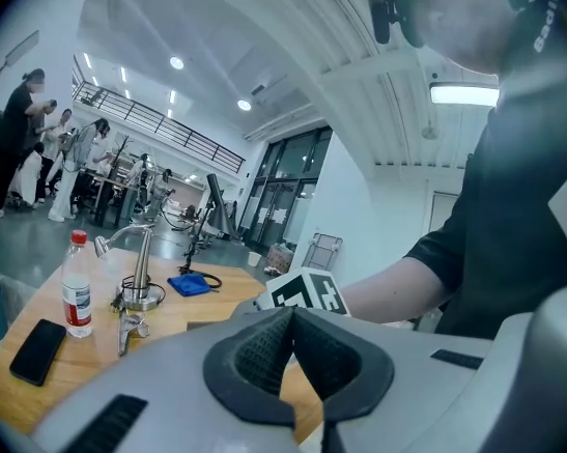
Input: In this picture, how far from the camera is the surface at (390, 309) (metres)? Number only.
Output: 0.21
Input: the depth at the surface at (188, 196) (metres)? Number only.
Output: 5.21
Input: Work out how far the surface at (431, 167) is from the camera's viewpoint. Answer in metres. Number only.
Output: 1.94
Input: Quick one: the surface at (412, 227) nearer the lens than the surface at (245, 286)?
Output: No.
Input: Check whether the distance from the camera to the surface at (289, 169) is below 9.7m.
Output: Yes.
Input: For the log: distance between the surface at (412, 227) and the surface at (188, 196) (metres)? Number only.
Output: 6.44
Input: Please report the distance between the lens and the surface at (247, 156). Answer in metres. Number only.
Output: 6.05
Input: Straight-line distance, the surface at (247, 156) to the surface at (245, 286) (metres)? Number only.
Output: 6.24
